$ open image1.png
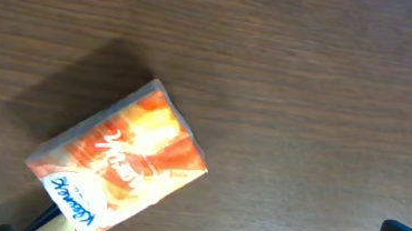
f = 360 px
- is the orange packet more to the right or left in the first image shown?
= left
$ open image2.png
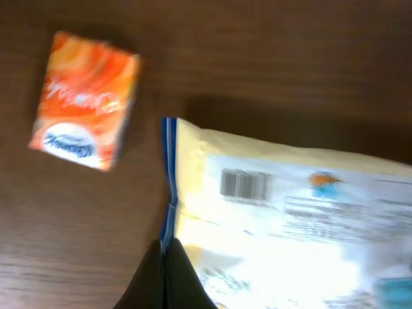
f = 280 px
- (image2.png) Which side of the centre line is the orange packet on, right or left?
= left
